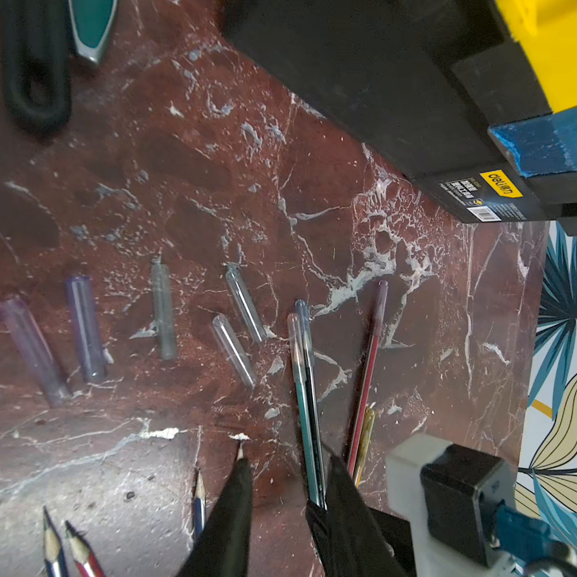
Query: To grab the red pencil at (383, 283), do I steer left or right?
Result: Pretty sure it's right.
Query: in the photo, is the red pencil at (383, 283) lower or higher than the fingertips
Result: In the photo, the red pencil at (383, 283) appears higher than the fingertips.
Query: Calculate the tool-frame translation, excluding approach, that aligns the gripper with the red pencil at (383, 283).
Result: It's 88 millimeters right and 43 millimeters down in the gripper's frame.
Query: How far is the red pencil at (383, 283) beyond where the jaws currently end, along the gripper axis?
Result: About 204 millimeters, forward only.
